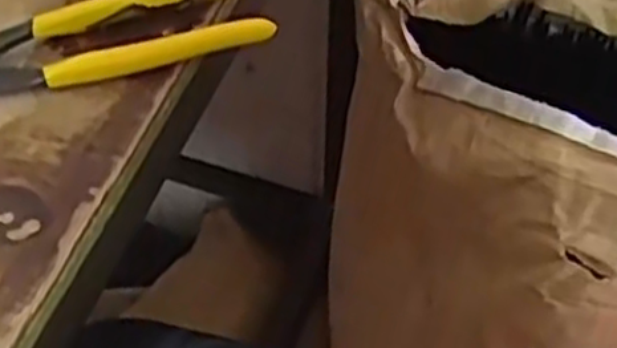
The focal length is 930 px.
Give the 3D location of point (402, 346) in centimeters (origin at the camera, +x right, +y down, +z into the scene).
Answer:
(8.0, 14.6, 77.9)

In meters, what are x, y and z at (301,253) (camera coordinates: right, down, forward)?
(-0.007, 0.089, 1.045)

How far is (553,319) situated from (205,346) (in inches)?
12.43

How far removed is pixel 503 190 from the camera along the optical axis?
2.048 feet

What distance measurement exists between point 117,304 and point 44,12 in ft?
2.386

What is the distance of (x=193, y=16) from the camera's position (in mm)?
462

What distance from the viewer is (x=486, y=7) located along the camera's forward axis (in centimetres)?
74.1

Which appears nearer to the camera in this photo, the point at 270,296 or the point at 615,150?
the point at 615,150

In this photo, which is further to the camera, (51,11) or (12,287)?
(51,11)

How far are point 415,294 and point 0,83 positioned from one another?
41.8cm

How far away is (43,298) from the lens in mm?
371

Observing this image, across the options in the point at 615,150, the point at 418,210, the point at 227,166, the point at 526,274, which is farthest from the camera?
the point at 227,166

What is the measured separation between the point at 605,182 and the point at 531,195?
0.172 ft

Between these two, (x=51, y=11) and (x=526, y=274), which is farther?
(x=526, y=274)

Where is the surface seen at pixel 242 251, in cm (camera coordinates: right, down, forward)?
(-7.6, 8.9, 106.1)

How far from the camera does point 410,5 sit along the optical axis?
76.0 cm

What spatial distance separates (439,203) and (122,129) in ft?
1.099

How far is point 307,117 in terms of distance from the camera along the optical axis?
95.7 cm

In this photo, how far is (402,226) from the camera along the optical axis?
74.1 cm

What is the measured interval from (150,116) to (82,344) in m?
0.107

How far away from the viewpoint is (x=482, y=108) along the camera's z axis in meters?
0.619

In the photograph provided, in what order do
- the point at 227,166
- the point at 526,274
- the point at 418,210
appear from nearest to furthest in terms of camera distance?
the point at 526,274 → the point at 418,210 → the point at 227,166

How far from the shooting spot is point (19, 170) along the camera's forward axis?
403 millimetres
